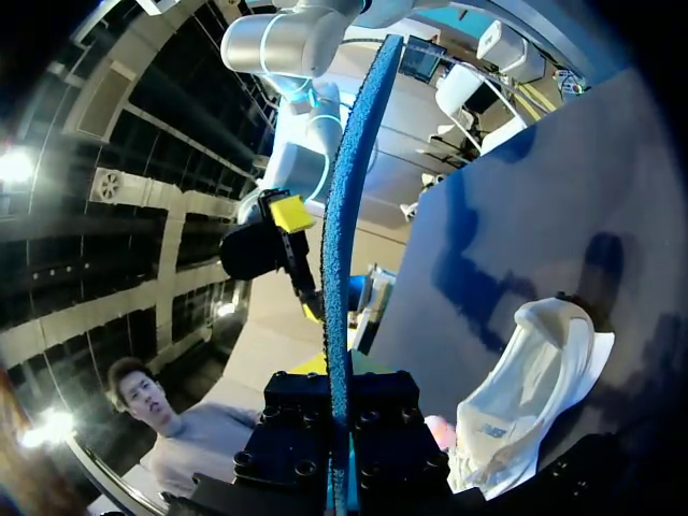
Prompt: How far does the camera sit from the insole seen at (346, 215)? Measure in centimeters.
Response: about 5.4 cm

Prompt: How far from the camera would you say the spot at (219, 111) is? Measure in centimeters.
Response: about 344.5 cm

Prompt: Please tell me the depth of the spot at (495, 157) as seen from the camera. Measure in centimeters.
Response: about 38.5 cm

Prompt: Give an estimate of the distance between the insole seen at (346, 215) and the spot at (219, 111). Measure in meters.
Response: about 5.292 m

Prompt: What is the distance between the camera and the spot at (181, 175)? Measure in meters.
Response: about 3.320 m

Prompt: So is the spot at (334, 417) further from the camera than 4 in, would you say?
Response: no

